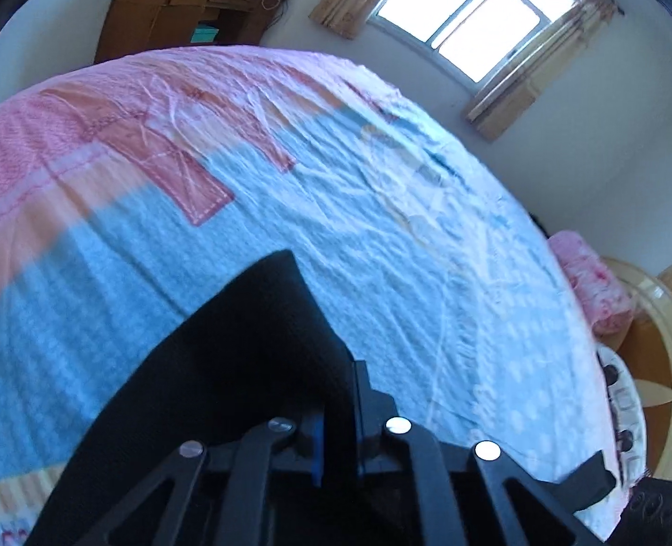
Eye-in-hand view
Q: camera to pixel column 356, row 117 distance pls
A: 42.0 centimetres.
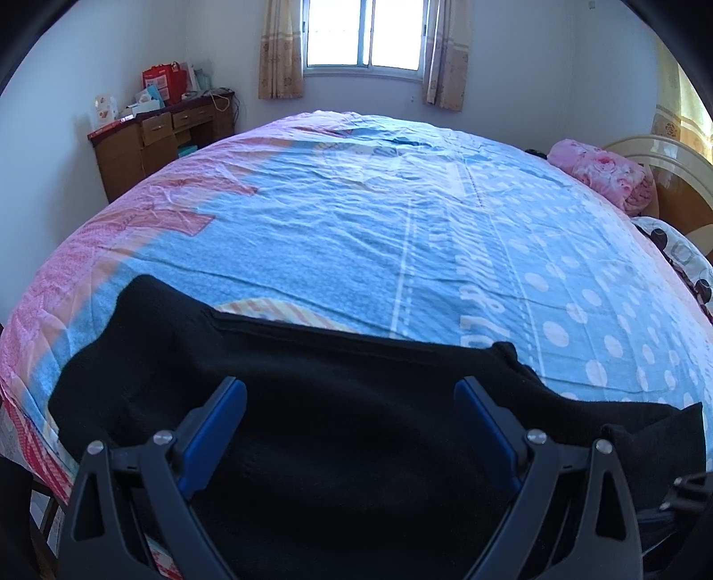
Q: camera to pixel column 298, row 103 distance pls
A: 171.8 centimetres.
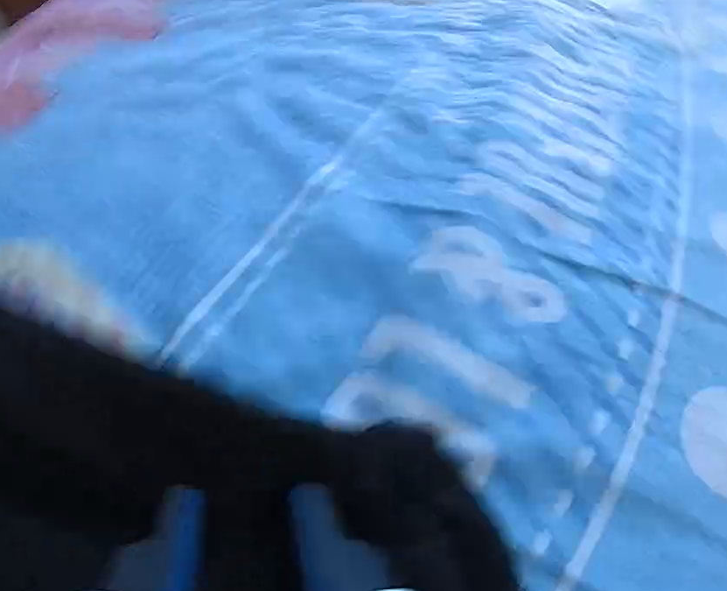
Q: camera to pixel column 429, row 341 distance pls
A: 14.2 centimetres.
